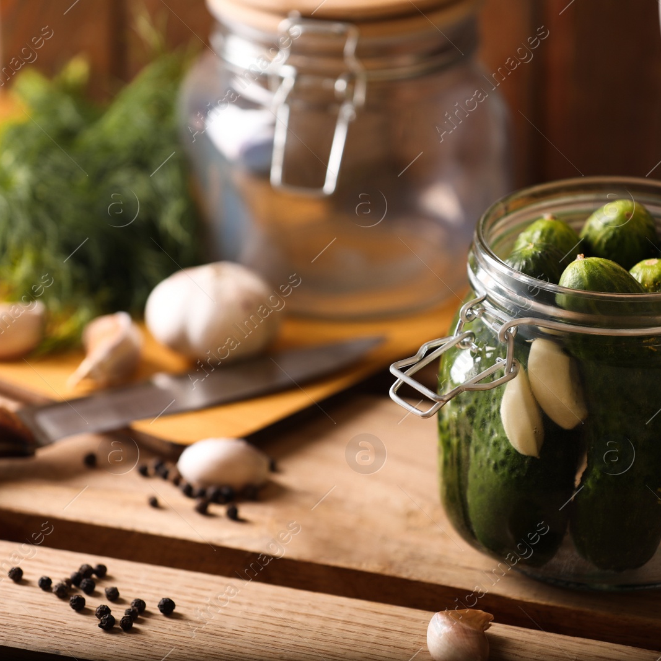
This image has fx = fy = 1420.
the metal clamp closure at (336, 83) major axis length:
2.8 inches
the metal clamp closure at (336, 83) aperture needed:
1.5 inches
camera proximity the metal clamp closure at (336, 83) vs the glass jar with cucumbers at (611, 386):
The glass jar with cucumbers
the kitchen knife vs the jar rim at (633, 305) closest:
The jar rim
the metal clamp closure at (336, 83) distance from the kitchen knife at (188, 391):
5.5 inches
